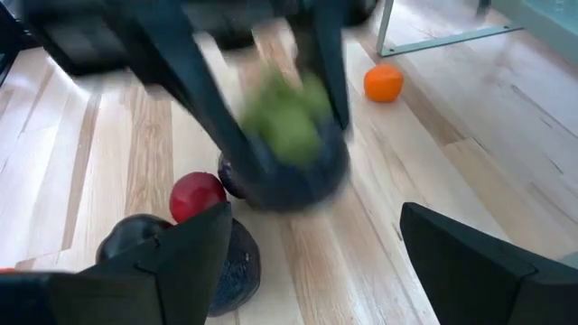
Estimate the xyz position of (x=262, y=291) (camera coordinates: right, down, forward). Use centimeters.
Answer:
(-2.0, 9.5, 21.9)

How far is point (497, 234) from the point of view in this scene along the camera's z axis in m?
0.233

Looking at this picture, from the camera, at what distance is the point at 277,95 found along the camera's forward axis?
13.1 centimetres

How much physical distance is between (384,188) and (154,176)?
8.71 inches

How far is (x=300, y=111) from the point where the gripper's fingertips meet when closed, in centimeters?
4.3

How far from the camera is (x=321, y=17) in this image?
140 millimetres

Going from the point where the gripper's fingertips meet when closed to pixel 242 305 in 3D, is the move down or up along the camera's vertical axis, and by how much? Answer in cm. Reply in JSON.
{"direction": "down", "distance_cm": 8.4}

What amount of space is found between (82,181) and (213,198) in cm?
16.5

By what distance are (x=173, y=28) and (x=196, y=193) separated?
129 millimetres

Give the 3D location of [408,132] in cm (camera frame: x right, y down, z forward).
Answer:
(12.3, -3.3, 30.4)

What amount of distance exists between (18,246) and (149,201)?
0.372 ft

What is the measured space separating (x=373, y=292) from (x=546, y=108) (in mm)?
280

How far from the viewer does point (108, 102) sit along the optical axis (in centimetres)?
36.5

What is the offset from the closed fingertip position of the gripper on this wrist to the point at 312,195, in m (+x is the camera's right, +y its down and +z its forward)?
(-0.001, -0.005, 0.019)

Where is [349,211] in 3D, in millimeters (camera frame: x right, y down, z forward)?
(52, 41, 254)

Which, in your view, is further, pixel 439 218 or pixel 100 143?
pixel 100 143

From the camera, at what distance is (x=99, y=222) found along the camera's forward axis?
0.863 ft

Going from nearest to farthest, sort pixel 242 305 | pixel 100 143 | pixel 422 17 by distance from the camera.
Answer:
pixel 242 305 < pixel 100 143 < pixel 422 17

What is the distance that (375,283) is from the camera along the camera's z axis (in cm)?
21.7

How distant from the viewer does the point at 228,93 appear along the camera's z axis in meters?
0.361

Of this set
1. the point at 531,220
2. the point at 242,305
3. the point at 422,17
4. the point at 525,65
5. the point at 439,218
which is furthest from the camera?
the point at 422,17

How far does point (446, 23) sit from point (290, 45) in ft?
0.760

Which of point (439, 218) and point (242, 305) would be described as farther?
point (242, 305)

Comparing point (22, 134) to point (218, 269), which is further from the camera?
point (22, 134)

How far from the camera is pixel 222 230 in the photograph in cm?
9.5

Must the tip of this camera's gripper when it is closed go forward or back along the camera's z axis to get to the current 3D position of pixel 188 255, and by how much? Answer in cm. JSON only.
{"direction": "back", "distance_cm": 3.7}

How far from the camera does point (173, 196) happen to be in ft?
0.737
